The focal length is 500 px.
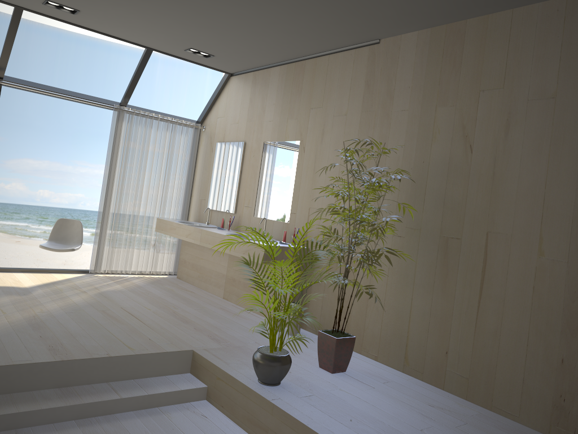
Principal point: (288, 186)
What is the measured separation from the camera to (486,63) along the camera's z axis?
12.0 feet

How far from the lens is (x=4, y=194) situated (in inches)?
572

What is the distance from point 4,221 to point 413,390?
47.2 feet

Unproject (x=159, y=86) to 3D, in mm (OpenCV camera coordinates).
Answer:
(-4253, -3306, 16404)

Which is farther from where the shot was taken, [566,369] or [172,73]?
[172,73]

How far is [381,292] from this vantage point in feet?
13.6

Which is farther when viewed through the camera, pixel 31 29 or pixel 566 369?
pixel 31 29

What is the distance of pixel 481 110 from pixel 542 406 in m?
1.99

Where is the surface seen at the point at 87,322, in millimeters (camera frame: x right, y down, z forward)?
(-1637, 1102, 4053)

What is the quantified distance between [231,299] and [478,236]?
3.00 m

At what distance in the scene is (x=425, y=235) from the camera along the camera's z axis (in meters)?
3.87

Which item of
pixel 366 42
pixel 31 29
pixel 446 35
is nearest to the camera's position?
pixel 446 35

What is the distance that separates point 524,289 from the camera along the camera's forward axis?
323 centimetres

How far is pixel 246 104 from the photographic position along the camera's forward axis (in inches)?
241

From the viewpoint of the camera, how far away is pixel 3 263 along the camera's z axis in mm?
14575

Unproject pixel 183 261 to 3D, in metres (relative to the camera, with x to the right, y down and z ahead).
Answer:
(-1.39, 0.99, 6.58)

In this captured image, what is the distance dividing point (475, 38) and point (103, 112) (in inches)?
554

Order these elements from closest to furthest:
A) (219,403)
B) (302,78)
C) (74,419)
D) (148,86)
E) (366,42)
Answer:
(74,419), (219,403), (366,42), (302,78), (148,86)

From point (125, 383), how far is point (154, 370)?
0.24 m

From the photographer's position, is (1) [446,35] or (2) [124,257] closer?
(1) [446,35]

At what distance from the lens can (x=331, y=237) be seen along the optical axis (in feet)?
11.8

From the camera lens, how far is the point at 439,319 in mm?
3678

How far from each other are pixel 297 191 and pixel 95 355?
2.52m
